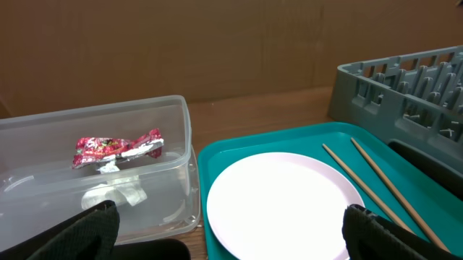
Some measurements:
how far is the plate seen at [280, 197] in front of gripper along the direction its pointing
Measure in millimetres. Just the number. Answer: 170
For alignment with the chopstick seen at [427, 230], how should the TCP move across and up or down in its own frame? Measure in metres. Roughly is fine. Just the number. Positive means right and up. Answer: (0.21, -0.14)
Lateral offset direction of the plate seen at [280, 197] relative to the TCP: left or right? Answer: right
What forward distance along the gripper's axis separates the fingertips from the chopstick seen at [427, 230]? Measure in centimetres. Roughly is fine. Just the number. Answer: 11
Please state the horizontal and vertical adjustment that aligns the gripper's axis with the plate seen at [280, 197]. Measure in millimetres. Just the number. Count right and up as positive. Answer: (64, -144)
